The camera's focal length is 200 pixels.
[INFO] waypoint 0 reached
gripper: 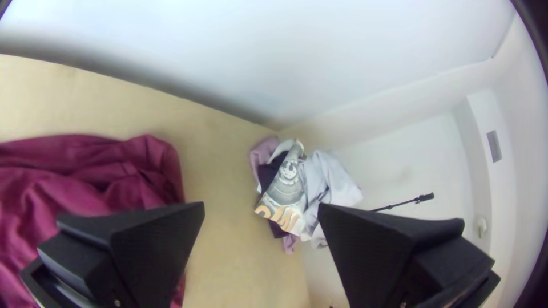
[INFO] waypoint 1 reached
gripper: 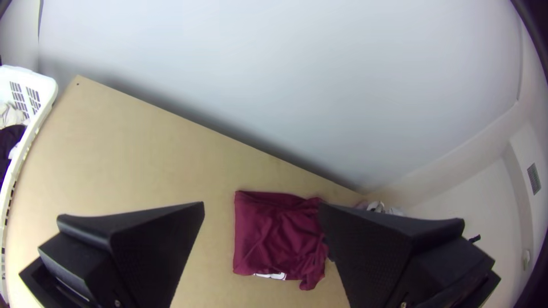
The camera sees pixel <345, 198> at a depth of 73.6 cm.
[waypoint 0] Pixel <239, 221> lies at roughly 39.4 cm from the camera.
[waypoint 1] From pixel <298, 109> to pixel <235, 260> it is 44.0 cm.
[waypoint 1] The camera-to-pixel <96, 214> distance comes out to 24.1 cm.
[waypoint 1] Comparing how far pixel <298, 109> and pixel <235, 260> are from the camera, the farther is pixel <298, 109>.
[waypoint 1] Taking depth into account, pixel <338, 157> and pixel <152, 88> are 73.5 cm apart.
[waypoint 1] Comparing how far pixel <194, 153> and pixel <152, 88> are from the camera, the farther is pixel <152, 88>.
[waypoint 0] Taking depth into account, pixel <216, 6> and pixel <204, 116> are 22.5 cm apart.
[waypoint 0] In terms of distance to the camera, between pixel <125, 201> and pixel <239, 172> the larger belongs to pixel <239, 172>.
